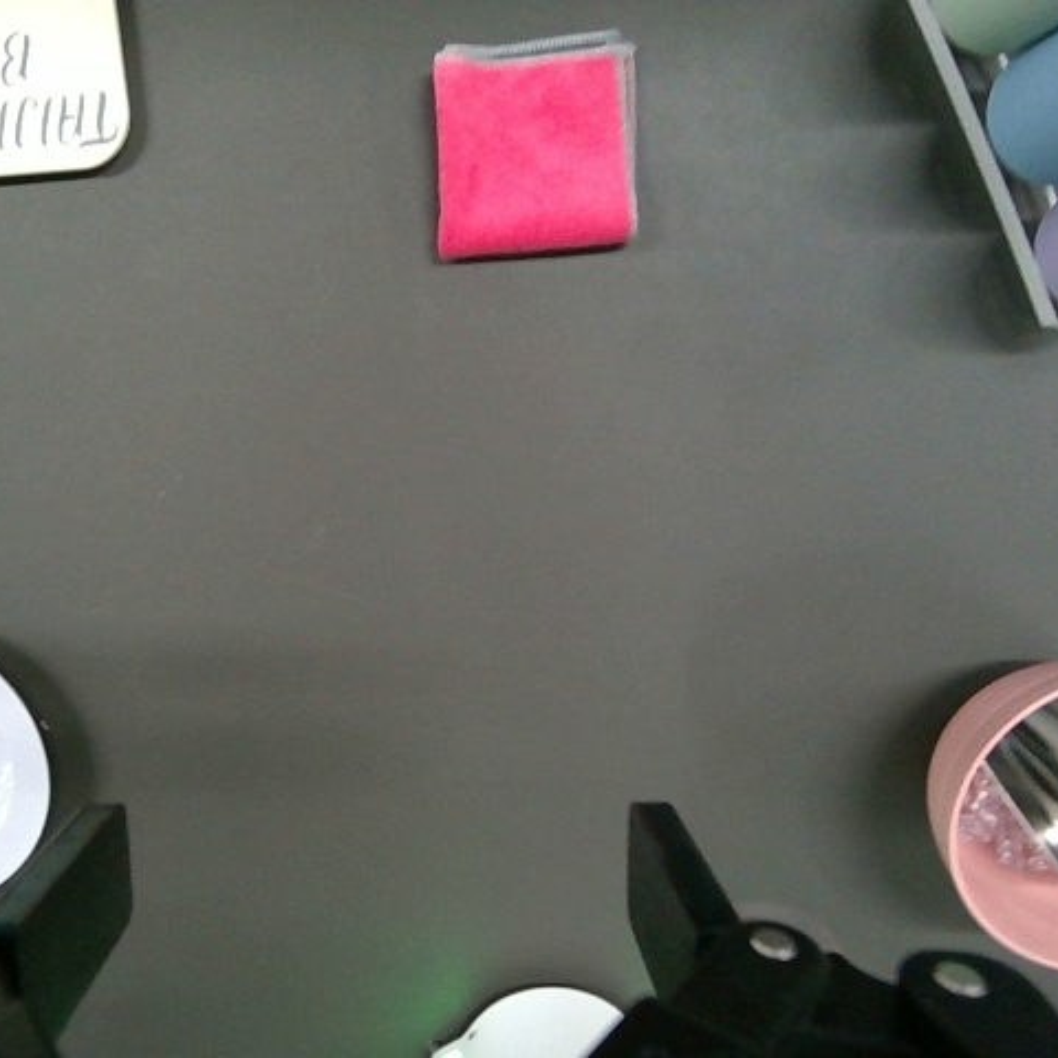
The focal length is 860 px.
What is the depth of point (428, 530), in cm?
57.7
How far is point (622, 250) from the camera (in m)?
0.53
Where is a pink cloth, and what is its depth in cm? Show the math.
Pixel: (536, 120)
Edges: (438, 149), (632, 143)
Apparent span = sqrt((632 - 438)**2 + (149 - 143)**2) = 194 px
Real span ~ 11.5 cm
Distance from the camera = focal length * real span / apparent span = 860 * 11.5 / 194 = 51.0 cm
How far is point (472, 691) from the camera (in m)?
0.60
